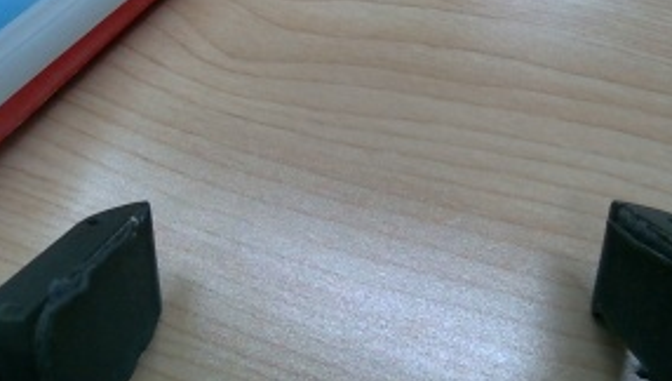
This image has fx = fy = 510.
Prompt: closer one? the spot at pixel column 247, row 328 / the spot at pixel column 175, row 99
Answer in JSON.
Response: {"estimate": "spot at pixel column 247, row 328"}

